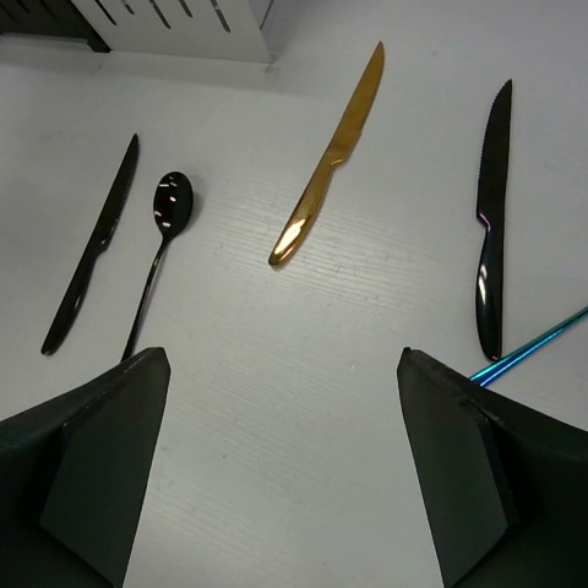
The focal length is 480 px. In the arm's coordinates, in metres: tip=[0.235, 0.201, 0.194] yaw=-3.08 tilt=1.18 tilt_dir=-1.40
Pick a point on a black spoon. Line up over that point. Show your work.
Black spoon: pixel (168, 235)
Where the gripper would land: (360, 408)
Offset right in the picture ≈ -0.152 m
Offset up in the picture ≈ 0.143 m
Picture right, in the arm's axes = (cos(yaw), sin(yaw)) = (cos(-3.08), sin(-3.08)) = (-0.998, -0.062)
Picture up, in the arm's axes = (-sin(yaw), cos(yaw)) = (0.062, -0.998)
Move = offset right · picture right + offset up · picture up = -0.152 · (-0.998, -0.062) + 0.143 · (0.062, -0.998) = (0.161, -0.133) m
Goal = tip + move = (0.235, 0.201) + (0.161, -0.133) = (0.396, 0.068) m
Distance to move = √(0.161² + (-0.133)²) = 0.209 m
Lined up before moving (within 0.02 m)? 0.209 ≥ 0.02, so no
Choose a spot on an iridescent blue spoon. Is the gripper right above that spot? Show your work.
Iridescent blue spoon: pixel (578, 319)
Where the gripper would land: (360, 408)
Offset right in the picture ≈ 0.142 m
Offset up in the picture ≈ 0.052 m
Picture right, in the arm's axes = (cos(yaw), sin(yaw)) = (cos(-3.08), sin(-3.08)) = (-0.998, -0.062)
Picture up, in the arm's axes = (-sin(yaw), cos(yaw)) = (0.062, -0.998)
Move = offset right · picture right + offset up · picture up = 0.142 · (-0.998, -0.062) + 0.052 · (0.062, -0.998) = (-0.138, -0.061) m
Goal = tip + move = (0.235, 0.201) + (-0.138, -0.061) = (0.097, 0.140) m
Distance to move = √((-0.138)² + (-0.061)²) = 0.151 m
Lined up (within 0.02 m)? 0.151 ≥ 0.02, so no
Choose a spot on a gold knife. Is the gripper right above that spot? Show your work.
Gold knife: pixel (327, 165)
Where the gripper would land: (360, 408)
Offset right in the picture ≈ -0.015 m
Offset up in the picture ≈ 0.188 m
Picture right, in the arm's axes = (cos(yaw), sin(yaw)) = (cos(-3.08), sin(-3.08)) = (-0.998, -0.062)
Picture up, in the arm's axes = (-sin(yaw), cos(yaw)) = (0.062, -0.998)
Move = offset right · picture right + offset up · picture up = -0.015 · (-0.998, -0.062) + 0.188 · (0.062, -0.998) = (0.027, -0.187) m
Goal = tip + move = (0.235, 0.201) + (0.027, -0.187) = (0.262, 0.014) m
Distance to move = √(0.027² + (-0.187)²) = 0.189 m
Lined up (within 0.02 m)? 0.189 ≥ 0.02, so no
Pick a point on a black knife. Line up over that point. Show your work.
Black knife: pixel (94, 251)
Where the gripper would land: (360, 408)
Offset right in the picture ≈ -0.224 m
Offset up in the picture ≈ 0.137 m
Picture right, in the arm's axes = (cos(yaw), sin(yaw)) = (cos(-3.08), sin(-3.08)) = (-0.998, -0.062)
Picture up, in the arm's axes = (-sin(yaw), cos(yaw)) = (0.062, -0.998)
Move = offset right · picture right + offset up · picture up = -0.224 · (-0.998, -0.062) + 0.137 · (0.062, -0.998) = (0.232, -0.123) m
Goal = tip + move = (0.235, 0.201) + (0.232, -0.123) = (0.467, 0.078) m
Distance to move = √(0.232² + (-0.123)²) = 0.263 m
Lined up before moving (within 0.02 m)? 0.263 ≥ 0.02, so no
